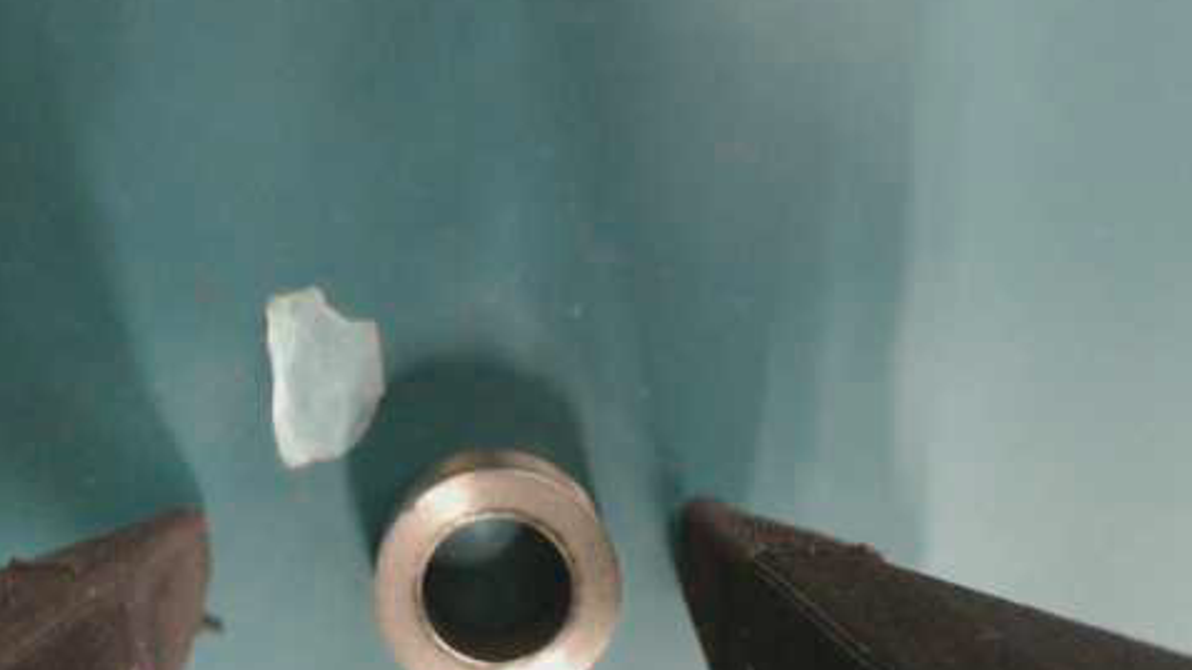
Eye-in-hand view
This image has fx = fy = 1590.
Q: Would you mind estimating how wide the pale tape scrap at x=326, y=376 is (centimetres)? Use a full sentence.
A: Width-wise, the pale tape scrap at x=326, y=376 comes in at 1.0 centimetres.
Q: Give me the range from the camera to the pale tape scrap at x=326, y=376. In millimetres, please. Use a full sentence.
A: The pale tape scrap at x=326, y=376 has a depth from the camera of 144 millimetres.
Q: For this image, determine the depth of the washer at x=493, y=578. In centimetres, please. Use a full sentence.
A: The camera sees the washer at x=493, y=578 at a depth of 15.1 centimetres.
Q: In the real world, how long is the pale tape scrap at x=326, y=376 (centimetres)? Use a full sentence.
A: The span of the pale tape scrap at x=326, y=376 along its longest direction is 1.6 centimetres.
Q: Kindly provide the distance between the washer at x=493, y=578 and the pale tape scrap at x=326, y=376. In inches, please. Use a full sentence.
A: distance from the washer at x=493, y=578 to the pale tape scrap at x=326, y=376 is roughly 1.0 inches
